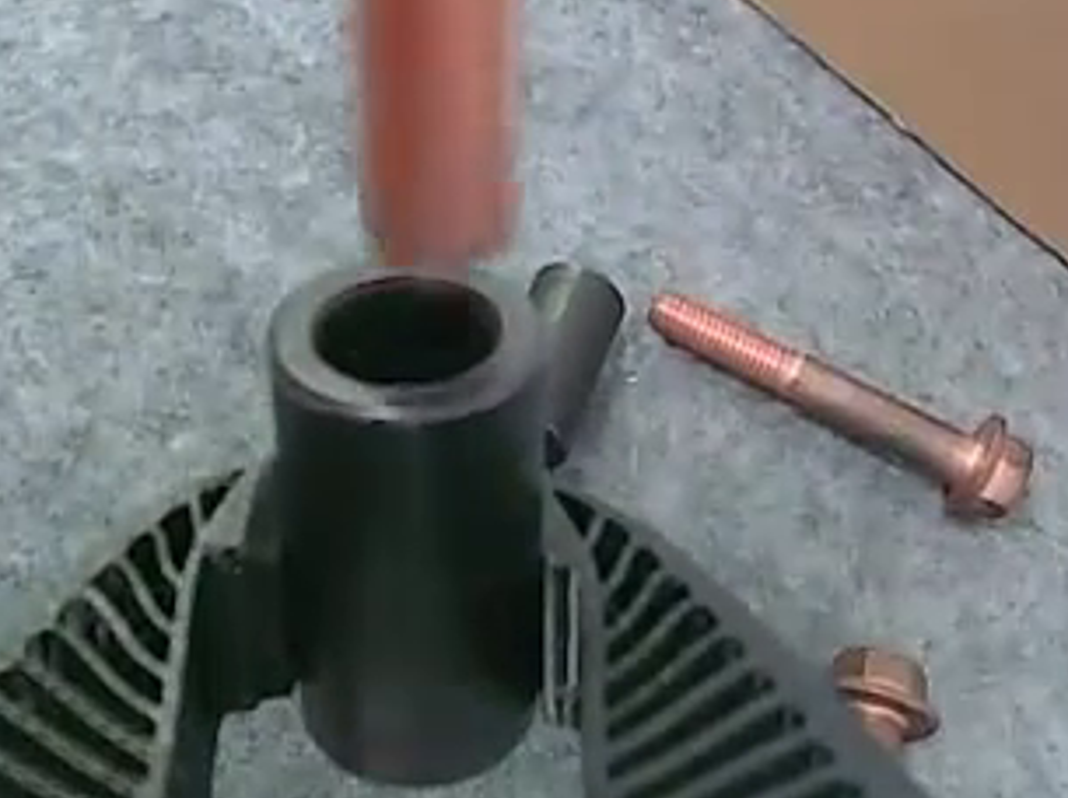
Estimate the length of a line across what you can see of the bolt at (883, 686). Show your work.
True size ~ 1.8 cm
Edge pixels: (868, 647), (907, 745)
Apparent size = sqrt((907 - 868)**2 + (745 - 647)**2) = 105 px
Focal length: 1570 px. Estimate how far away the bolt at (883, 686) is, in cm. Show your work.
Depth = focal length * true size / apparent size = 1570 * 1.8 / 105 = 26.9 cm
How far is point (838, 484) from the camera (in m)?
0.295
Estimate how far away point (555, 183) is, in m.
0.318
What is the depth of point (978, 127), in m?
0.328
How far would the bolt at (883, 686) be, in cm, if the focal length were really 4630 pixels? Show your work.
Depth = focal length * true size / apparent size = 4630 * 1.8 / 105 = 79.4 cm
